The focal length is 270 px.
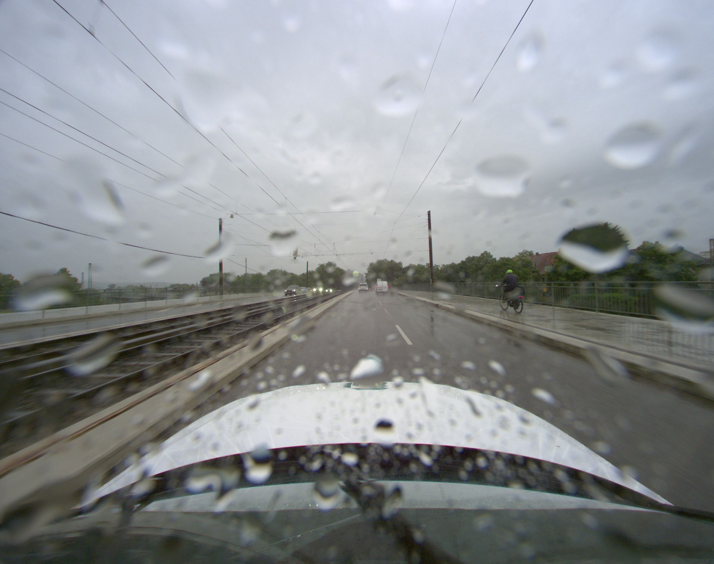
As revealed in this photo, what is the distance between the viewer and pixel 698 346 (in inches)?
202

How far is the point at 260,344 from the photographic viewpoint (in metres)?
5.92

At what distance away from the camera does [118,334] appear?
8.49 metres

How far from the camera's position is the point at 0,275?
7398 centimetres

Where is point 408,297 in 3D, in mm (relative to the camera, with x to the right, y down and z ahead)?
(4849, 1689, 27594)

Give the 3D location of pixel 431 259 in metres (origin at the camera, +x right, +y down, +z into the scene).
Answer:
(9.86, -2.97, 37.78)

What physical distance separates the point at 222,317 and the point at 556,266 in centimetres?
6827

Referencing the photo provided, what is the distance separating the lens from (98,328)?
9241 mm

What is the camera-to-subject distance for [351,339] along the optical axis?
7302mm

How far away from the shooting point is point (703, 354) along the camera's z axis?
4690 millimetres

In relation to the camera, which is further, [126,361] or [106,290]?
[106,290]

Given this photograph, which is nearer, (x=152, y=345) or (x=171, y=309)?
(x=152, y=345)

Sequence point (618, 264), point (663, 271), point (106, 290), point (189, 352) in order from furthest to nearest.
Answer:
point (618, 264)
point (663, 271)
point (106, 290)
point (189, 352)

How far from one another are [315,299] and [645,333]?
22916 mm

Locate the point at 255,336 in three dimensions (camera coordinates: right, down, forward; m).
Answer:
(-3.00, 1.56, 7.51)

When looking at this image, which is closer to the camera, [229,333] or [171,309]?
[229,333]

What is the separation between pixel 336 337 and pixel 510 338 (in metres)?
4.64

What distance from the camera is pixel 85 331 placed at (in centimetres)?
866

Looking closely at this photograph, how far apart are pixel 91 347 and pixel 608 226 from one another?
100 metres

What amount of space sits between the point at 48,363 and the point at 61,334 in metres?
5.20

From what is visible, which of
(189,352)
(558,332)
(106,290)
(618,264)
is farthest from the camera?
(618,264)

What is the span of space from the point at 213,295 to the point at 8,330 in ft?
80.4

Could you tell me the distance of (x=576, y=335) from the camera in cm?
639
